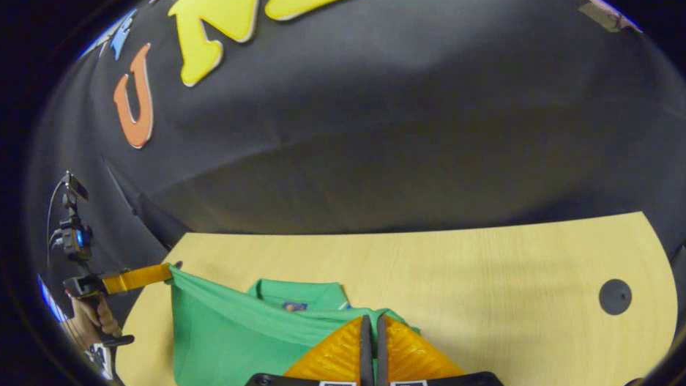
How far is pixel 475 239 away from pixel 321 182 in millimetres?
224

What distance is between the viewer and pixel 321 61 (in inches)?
8.09

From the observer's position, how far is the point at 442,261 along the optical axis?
0.851 ft

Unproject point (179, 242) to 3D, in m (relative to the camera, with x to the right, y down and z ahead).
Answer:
(-0.533, 0.160, 0.605)

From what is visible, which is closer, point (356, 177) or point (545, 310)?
point (545, 310)

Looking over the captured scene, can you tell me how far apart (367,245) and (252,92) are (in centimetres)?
28.7

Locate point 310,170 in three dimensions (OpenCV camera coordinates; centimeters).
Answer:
(-4.4, -3.4, 30.7)

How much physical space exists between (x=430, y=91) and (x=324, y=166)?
16.2 cm

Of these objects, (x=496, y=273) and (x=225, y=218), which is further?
(x=225, y=218)

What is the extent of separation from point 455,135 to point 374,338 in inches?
8.44

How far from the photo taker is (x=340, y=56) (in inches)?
7.70

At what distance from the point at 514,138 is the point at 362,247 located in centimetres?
25.9

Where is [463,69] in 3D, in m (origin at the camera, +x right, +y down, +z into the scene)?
(0.101, -0.131, 0.164)

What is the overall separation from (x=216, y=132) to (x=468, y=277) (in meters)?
0.414

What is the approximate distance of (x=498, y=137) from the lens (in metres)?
0.195

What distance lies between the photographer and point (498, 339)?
143mm

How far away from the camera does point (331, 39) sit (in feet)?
0.610

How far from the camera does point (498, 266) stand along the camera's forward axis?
0.712ft

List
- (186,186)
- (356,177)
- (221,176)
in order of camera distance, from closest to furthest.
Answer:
(356,177)
(221,176)
(186,186)

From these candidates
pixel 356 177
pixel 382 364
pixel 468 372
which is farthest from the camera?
pixel 356 177

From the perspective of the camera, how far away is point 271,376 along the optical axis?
0.058m

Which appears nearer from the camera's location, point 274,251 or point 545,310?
point 545,310

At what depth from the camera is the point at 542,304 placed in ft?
0.485
